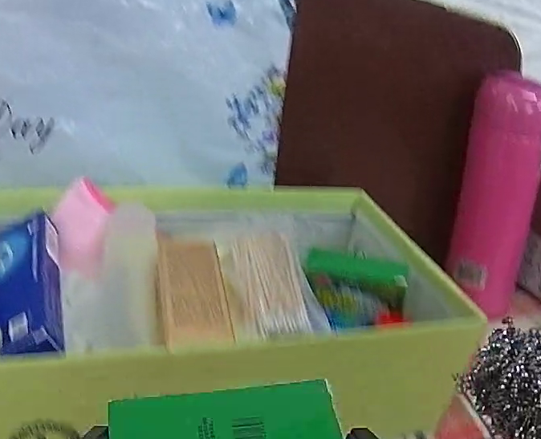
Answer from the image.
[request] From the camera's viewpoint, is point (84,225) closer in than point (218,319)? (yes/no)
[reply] No
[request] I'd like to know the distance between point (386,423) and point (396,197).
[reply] Roughly 20.8 centimetres in a straight line.
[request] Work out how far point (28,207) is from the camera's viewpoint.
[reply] It's roughly 34.7 centimetres from the lens.
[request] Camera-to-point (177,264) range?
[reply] About 29.4 centimetres.
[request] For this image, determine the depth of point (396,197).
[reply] Close to 47.3 centimetres.
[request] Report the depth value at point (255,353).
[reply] It's about 25.3 centimetres away.
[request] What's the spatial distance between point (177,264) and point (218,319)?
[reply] Looks like 4.3 centimetres.
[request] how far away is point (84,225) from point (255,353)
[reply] Roughly 14.7 centimetres in a straight line.
